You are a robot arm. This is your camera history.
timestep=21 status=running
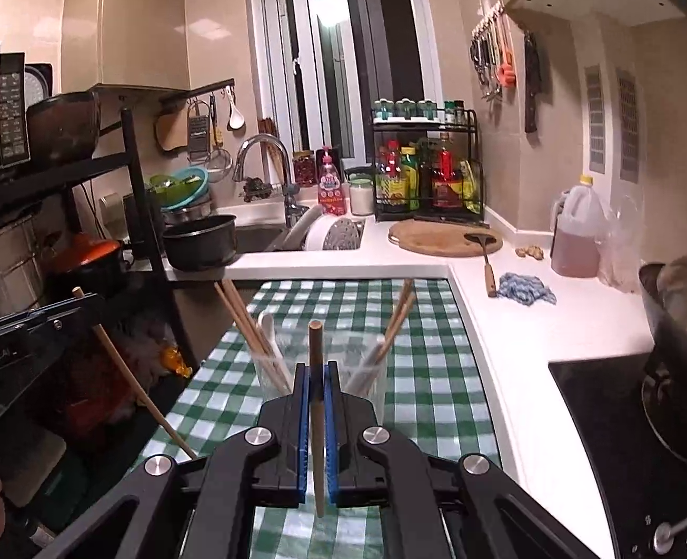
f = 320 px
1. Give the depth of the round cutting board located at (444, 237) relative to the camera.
~89.5 cm
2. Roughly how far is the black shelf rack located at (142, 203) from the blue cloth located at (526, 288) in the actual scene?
~97.0 cm
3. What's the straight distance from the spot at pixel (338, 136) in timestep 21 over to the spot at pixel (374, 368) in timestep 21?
~123.5 cm
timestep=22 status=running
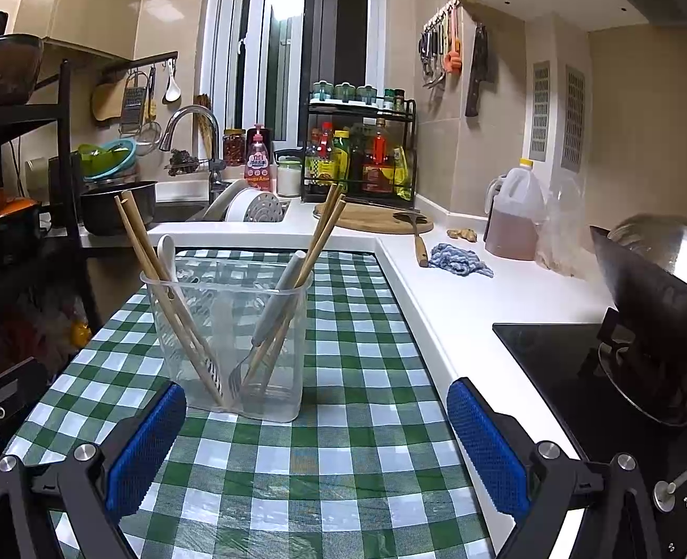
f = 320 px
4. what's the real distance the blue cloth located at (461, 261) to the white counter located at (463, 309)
~16.3 cm
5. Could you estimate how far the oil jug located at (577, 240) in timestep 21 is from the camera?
~62.4 cm
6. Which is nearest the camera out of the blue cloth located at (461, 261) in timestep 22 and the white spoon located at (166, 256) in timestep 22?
the white spoon
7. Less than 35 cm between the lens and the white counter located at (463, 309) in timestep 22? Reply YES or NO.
NO
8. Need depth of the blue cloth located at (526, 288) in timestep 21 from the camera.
~57.4 cm
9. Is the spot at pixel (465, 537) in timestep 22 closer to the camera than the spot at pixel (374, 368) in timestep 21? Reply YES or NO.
YES
